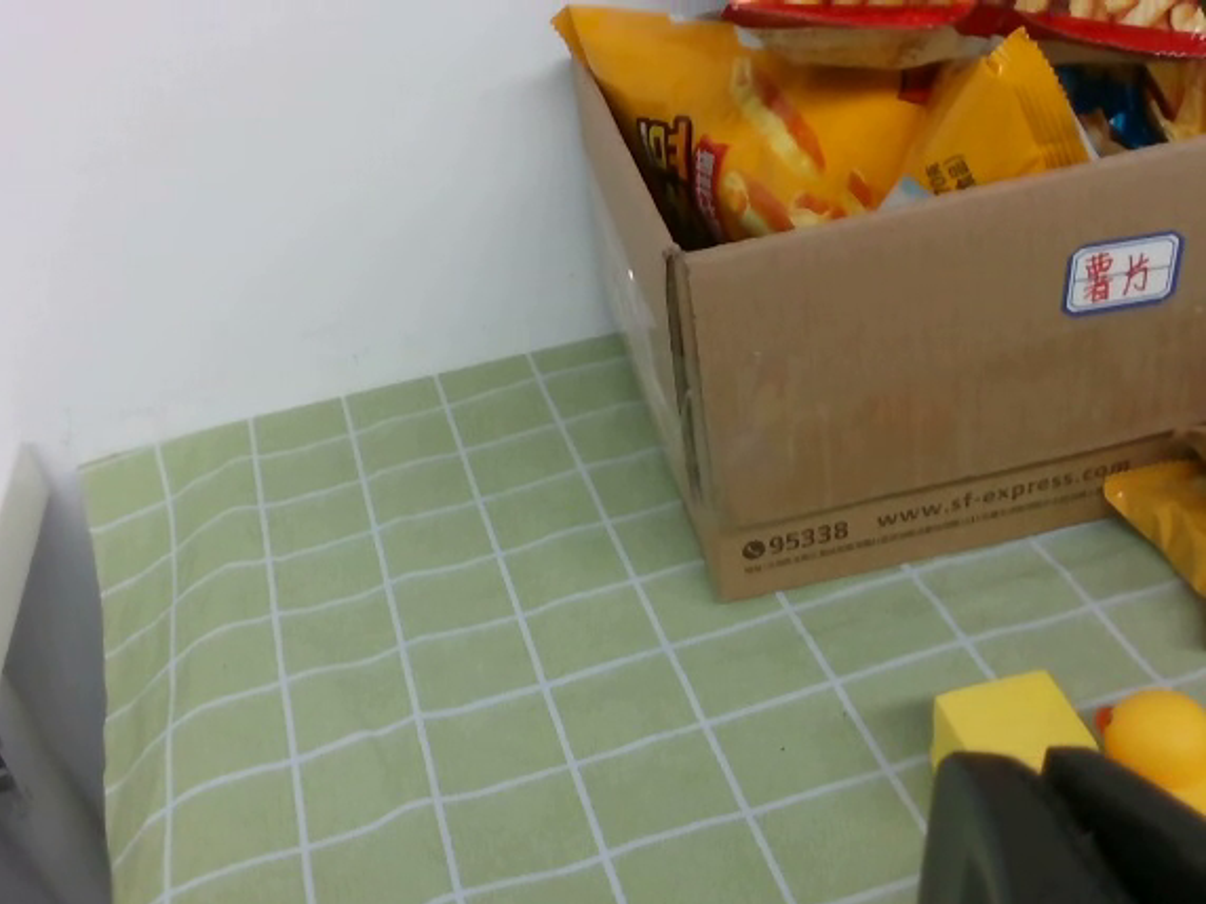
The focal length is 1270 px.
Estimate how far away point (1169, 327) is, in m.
0.45
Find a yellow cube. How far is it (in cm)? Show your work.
Pixel: (1006, 721)
Edges: (930, 745), (1074, 711)
Apparent size = √((1074 - 930)² + (745 - 711)²) = 148 px
Actual size ≈ 4.6 cm
Depth = focal length × actual size / apparent size = 1270 × 4.6 / 148 = 39.5 cm
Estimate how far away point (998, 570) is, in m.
0.51
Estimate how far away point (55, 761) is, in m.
0.77
